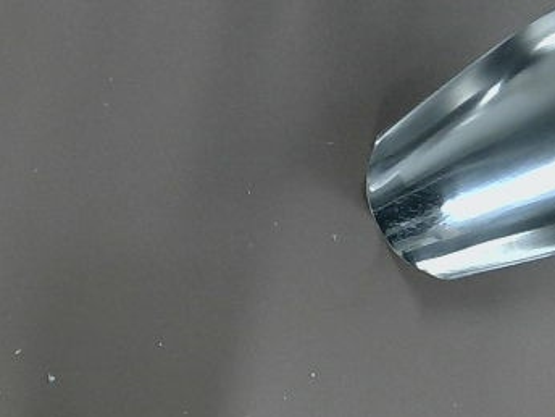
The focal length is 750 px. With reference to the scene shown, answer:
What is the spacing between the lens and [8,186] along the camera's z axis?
344mm

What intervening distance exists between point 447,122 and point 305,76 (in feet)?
0.225

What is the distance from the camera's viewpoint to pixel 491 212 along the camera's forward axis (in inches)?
12.64

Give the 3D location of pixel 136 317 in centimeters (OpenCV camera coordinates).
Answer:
(-6.4, 4.9, 33.8)

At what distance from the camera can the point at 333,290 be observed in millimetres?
337

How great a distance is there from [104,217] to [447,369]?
170mm

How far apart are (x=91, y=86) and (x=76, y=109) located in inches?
0.49

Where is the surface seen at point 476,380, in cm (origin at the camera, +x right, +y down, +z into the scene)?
(8.9, 7.7, 33.2)

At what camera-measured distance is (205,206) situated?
0.341 m

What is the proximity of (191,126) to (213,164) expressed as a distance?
2.0 centimetres

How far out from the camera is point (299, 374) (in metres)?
0.334

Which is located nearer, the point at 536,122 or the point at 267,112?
the point at 536,122

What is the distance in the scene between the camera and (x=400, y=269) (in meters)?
0.337

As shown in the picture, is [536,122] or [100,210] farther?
[100,210]

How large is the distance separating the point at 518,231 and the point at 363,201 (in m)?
0.069

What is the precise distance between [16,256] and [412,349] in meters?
0.185

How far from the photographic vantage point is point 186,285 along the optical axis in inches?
13.32

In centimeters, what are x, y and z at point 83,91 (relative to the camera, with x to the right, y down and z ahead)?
(-9.0, -5.4, 34.7)

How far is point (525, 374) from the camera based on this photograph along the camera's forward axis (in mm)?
331

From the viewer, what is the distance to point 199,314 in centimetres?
33.7
